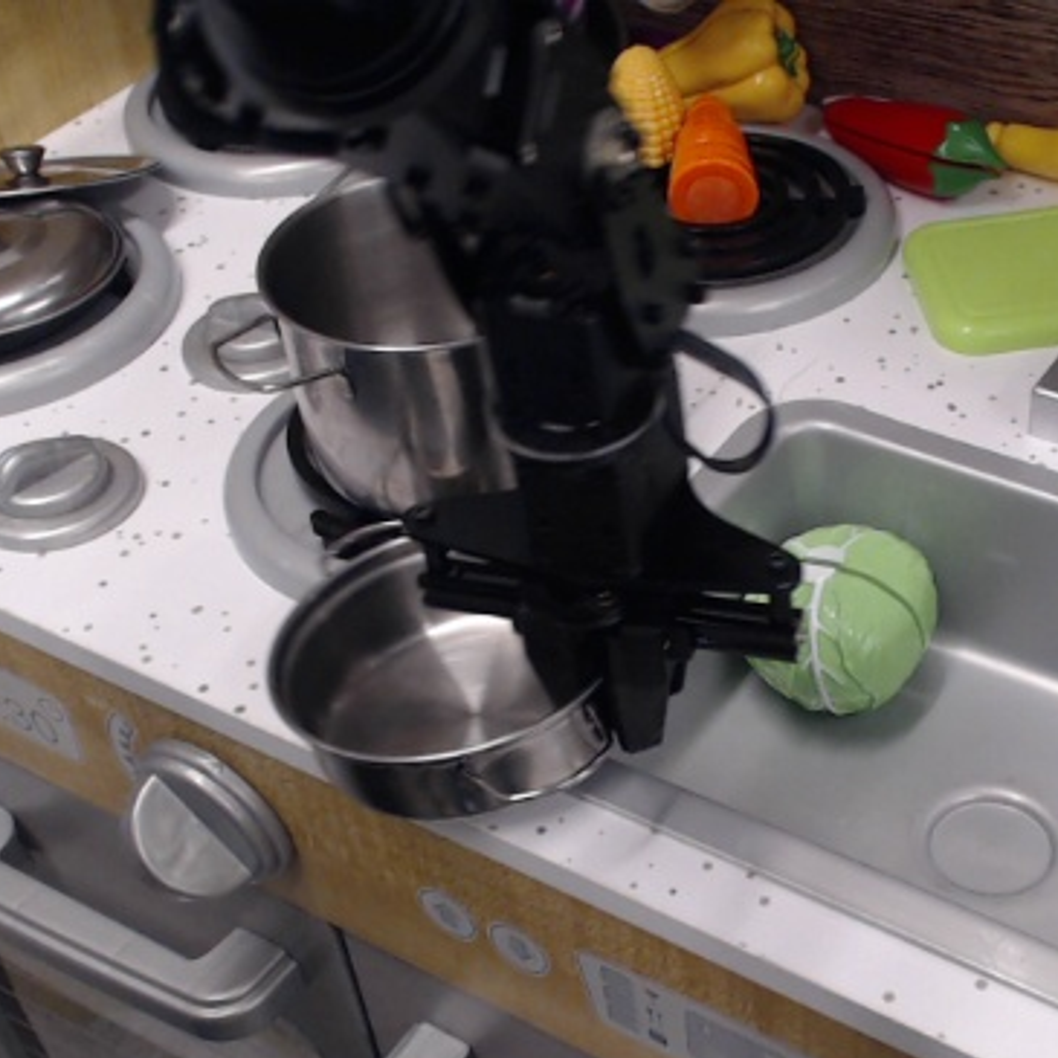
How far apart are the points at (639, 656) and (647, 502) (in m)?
0.042
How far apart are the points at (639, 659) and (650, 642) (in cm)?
0.8
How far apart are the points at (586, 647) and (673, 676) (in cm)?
3.0
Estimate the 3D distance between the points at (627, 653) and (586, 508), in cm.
4.6
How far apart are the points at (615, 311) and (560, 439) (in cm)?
3.2
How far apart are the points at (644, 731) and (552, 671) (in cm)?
3.1
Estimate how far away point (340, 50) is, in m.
0.270
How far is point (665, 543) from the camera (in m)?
0.437
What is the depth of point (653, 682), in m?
0.452
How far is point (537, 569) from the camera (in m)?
0.435
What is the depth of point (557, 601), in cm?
45.0
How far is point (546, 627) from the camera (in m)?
0.446
